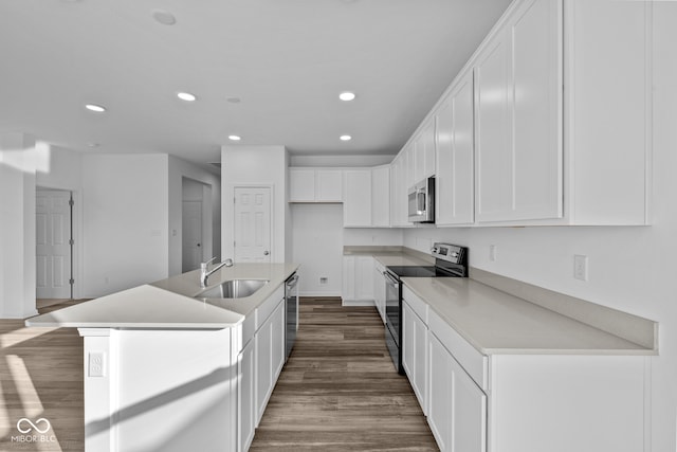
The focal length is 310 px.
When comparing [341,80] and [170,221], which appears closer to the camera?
[341,80]

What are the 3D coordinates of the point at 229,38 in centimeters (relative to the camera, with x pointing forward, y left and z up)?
(219, 77, 131)

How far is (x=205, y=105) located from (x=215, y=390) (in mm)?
2954

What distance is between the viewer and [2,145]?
4441 millimetres

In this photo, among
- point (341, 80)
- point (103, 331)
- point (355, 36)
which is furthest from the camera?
point (341, 80)

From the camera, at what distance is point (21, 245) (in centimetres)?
445

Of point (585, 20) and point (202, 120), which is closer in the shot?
point (585, 20)

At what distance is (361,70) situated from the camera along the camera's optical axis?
8.66 ft

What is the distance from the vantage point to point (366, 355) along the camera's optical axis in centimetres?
329

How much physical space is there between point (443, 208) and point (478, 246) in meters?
0.50

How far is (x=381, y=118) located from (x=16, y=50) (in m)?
3.30

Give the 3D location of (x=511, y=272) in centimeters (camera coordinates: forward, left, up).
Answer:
(214, -119, -32)

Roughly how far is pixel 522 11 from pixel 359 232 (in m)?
4.56

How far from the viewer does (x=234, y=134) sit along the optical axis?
177 inches

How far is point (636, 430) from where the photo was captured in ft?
3.88

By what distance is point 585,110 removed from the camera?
115 centimetres

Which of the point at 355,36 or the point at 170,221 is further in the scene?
the point at 170,221

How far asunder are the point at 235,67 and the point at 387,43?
1.26 m

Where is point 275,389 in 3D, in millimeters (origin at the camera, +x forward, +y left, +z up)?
(2600, 524, -1357)

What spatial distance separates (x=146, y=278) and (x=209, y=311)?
5.07 metres

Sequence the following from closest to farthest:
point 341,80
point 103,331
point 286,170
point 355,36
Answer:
point 103,331, point 355,36, point 341,80, point 286,170

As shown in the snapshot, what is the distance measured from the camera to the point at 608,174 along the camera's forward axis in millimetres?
1161

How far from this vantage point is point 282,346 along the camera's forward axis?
284cm
